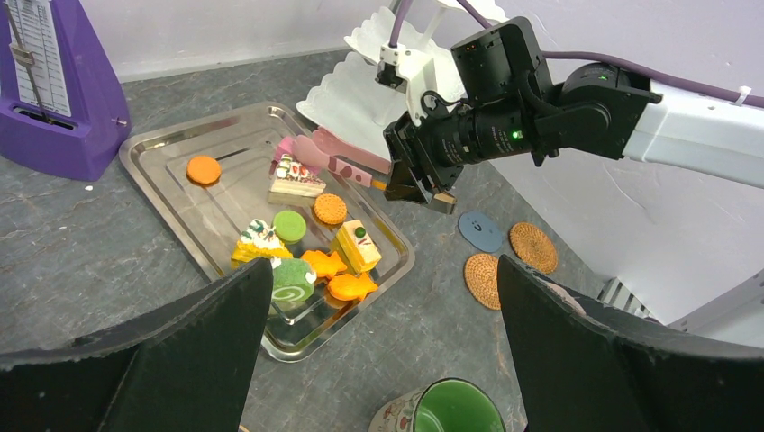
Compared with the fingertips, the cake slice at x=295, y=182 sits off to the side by 12 centimetres left.
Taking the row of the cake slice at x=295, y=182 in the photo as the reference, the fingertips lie below it.
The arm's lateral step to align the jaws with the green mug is 7 centimetres right.
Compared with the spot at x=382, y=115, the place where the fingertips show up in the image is lower.
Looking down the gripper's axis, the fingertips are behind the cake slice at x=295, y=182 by 29 centimetres.
